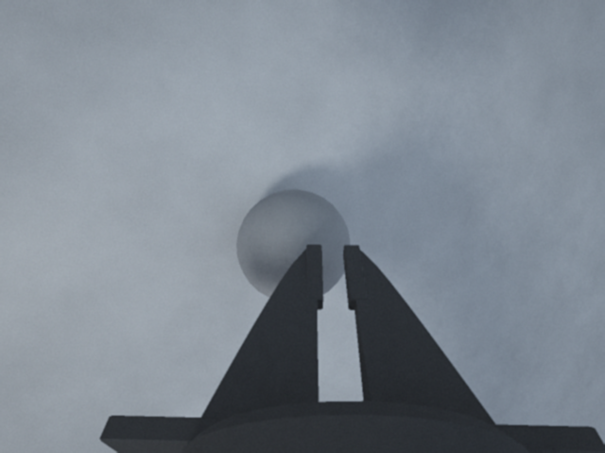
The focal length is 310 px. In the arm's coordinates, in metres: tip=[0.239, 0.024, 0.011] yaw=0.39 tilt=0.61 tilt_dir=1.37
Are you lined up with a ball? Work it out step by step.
Ball: at (288, 236)
Spot straight below the gripper: (318, 240)
Offset right in the image ≈ -0.014 m
Offset up in the image ≈ 0.003 m
Image right, in the arm's axes = (cos(yaw), sin(yaw)) = (cos(0.39), sin(0.39)) = (0.925, 0.380)
Image up, in the arm's axes = (-sin(yaw), cos(yaw)) = (-0.380, 0.925)
Move = offset right × image right + offset up × image up = -0.014 × (0.925, 0.380) + 0.003 × (-0.380, 0.925) = (-0.014, -0.003) m
Target = tip + move = (0.239, 0.024) + (-0.014, -0.003) = (0.225, 0.021) m
Length of the move = √((-0.014)² + (-0.003)²) = 0.014 m
Lined up (within 0.02 m)? 0.014 < 0.02, so yes
